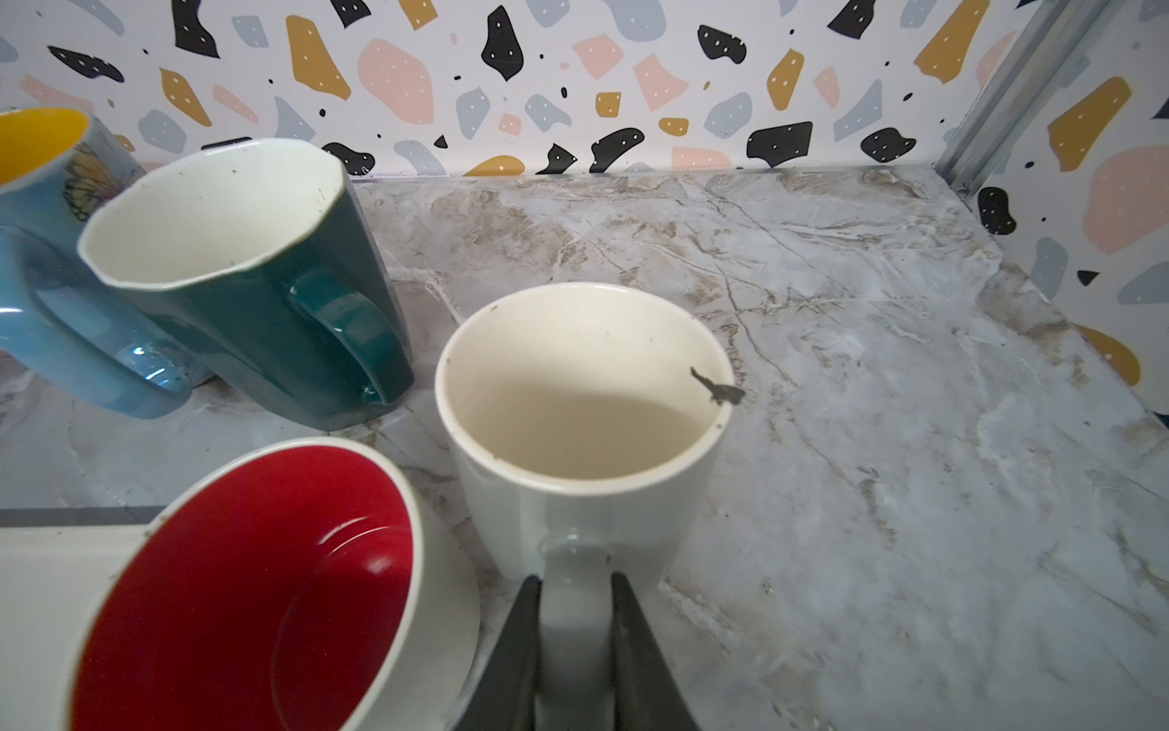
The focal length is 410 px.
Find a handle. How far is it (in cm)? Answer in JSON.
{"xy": [326, 300], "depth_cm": 13.7}
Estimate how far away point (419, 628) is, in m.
0.105
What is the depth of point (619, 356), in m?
0.132
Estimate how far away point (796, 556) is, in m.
0.182
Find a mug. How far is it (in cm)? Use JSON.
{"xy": [233, 245], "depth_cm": 18.0}
